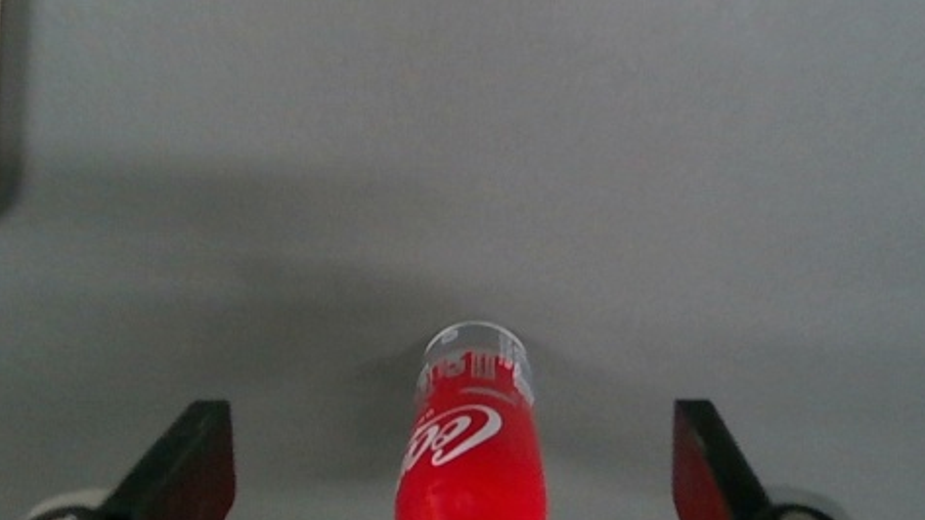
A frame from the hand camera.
Query: Distance from the jaw tips to the bottle along the approach axis? In centimetres, please.
Result: 6.1 centimetres
Query: to point at the bottle how must the gripper move in left right and up down
In centimetres, please.
Result: Right: 0.3 centimetres and down: 5.3 centimetres
